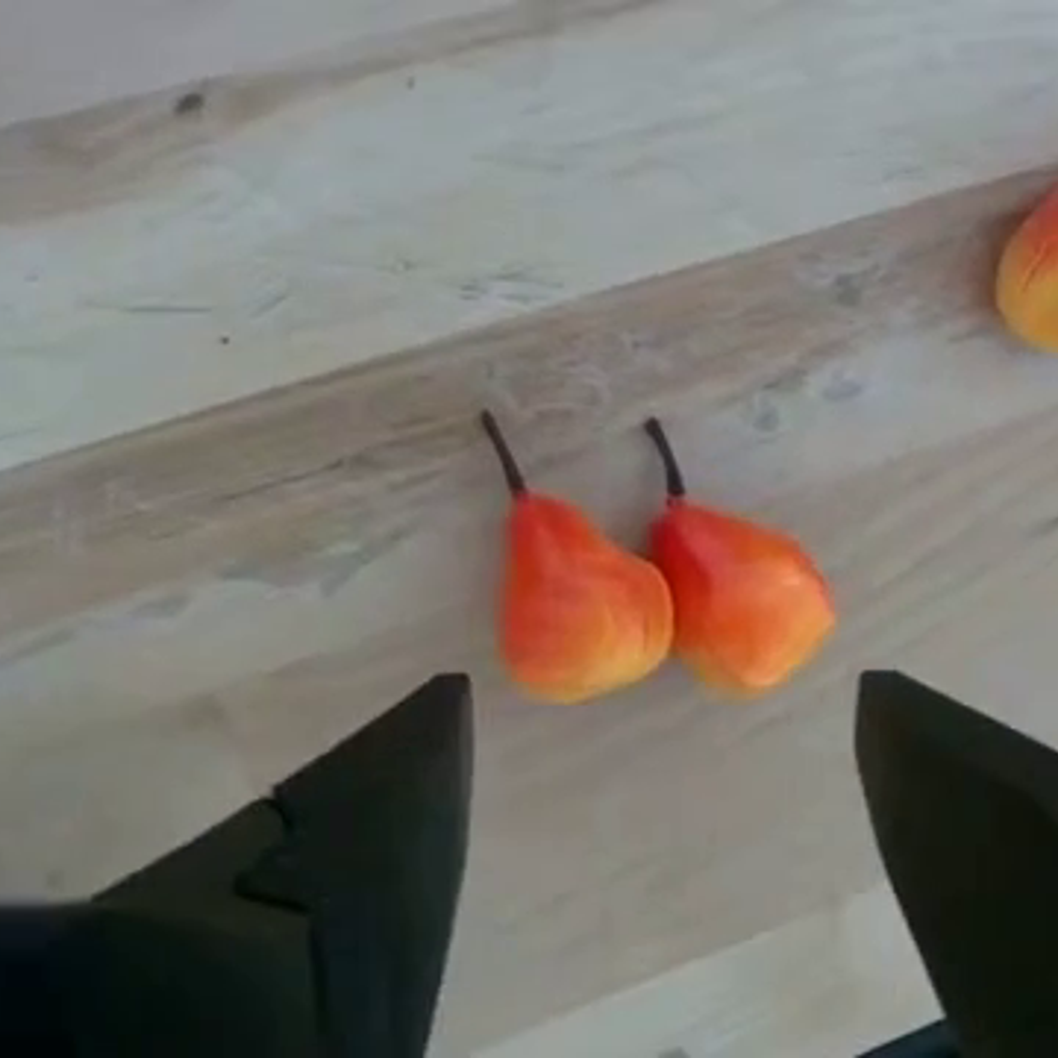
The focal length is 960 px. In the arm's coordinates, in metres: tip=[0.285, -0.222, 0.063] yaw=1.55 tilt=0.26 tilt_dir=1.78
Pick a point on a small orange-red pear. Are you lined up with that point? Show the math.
Small orange-red pear: at (756, 618)
Going straight down, the gripper lands at: (567, 583)
Offset right in the picture ≈ 0.032 m
Offset up in the picture ≈ -0.008 m
Picture right, in the arm's axes = (cos(yaw), sin(yaw)) = (cos(1.55), sin(1.55)) = (0.021, 1.000)
Picture up, in the arm's axes = (-sin(yaw), cos(yaw)) = (-1.000, 0.021)
Move = offset right × picture right + offset up × picture up = 0.032 × (0.021, 1.000) + (-0.008) × (-1.000, 0.021) = (0.009, 0.032) m
Goal = tip + move = (0.285, -0.222) + (0.009, 0.032) = (0.294, -0.190) m
Distance to move = √(0.009² + 0.032²) = 0.033 m
Lined up (within 0.02 m)? 0.033 ≥ 0.02, so no
